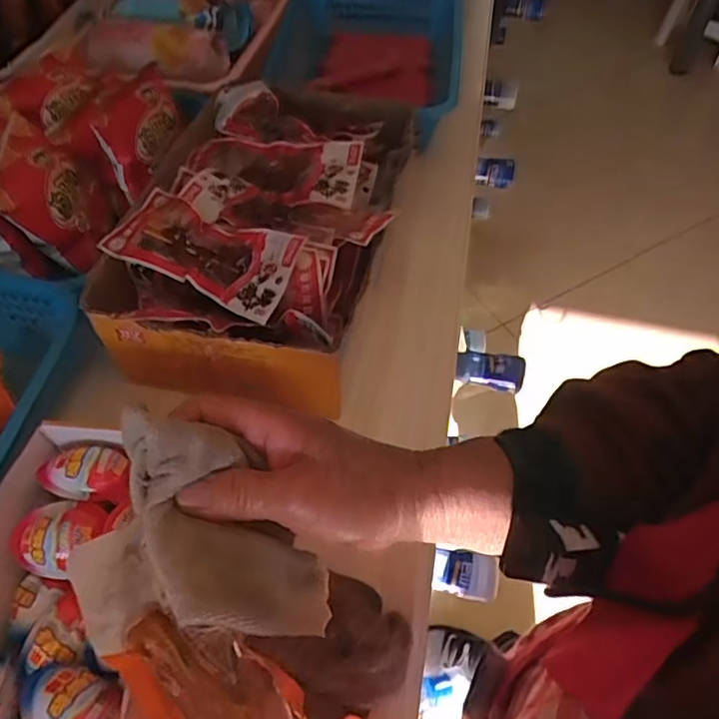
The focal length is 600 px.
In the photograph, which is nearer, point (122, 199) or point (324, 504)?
point (324, 504)

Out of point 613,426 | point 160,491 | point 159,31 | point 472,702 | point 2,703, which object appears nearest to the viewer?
point 160,491

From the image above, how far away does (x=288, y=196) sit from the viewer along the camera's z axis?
606 mm

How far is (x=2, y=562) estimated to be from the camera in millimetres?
431

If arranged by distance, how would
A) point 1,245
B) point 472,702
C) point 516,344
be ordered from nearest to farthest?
point 472,702 < point 1,245 < point 516,344

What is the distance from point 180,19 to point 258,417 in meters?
0.69

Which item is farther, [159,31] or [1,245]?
[159,31]

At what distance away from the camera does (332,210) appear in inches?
23.08

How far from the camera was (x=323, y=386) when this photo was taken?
0.53 metres

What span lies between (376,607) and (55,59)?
680 mm

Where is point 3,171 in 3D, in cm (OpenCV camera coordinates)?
(-33.7, -17.8, 56.4)

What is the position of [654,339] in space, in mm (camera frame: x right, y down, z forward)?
(825, -57, 1665)

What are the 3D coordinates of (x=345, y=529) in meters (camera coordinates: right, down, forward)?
(-0.007, 0.084, 0.295)

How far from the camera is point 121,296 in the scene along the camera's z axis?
0.58m

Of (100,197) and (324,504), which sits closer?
(324,504)

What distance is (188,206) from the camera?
21.88 inches

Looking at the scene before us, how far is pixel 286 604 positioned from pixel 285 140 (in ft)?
1.67

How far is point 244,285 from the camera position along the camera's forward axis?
512mm

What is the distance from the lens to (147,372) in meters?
0.55

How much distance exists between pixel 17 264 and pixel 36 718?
0.42 m

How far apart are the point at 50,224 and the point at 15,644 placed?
379mm

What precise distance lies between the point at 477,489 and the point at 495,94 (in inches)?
47.31

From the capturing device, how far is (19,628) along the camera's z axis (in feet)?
1.38
